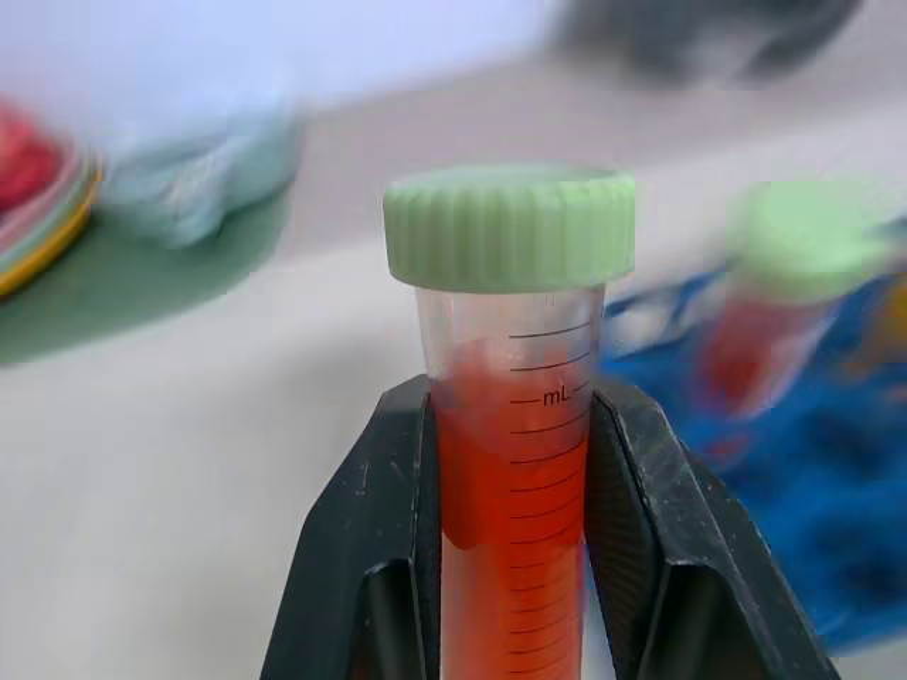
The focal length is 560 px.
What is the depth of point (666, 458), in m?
0.068
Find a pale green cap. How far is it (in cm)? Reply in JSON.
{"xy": [512, 227], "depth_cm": 6.4}
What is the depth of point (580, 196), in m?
0.064
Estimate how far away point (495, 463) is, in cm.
7.8
